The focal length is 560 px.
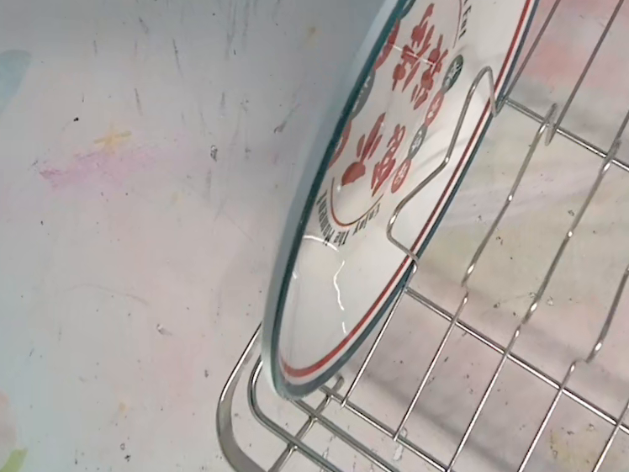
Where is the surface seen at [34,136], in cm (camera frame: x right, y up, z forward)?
(-17.1, 6.0, 37.2)

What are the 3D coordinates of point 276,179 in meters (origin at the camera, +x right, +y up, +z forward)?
(-0.020, 0.032, 0.338)

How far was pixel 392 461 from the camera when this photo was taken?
0.315m

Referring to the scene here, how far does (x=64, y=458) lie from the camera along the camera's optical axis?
355 millimetres

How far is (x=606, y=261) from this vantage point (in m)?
0.296

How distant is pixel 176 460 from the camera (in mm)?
341

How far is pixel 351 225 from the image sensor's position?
0.189m

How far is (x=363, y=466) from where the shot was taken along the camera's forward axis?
0.318 metres

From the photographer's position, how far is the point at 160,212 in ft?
1.156

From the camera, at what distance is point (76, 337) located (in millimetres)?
358

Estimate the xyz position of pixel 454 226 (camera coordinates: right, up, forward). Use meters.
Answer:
(0.081, 0.005, 0.314)

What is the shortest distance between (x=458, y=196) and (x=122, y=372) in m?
0.215

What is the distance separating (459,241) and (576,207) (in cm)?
6.7

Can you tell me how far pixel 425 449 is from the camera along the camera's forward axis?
0.312 metres

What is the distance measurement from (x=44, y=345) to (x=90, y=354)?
1.16 inches
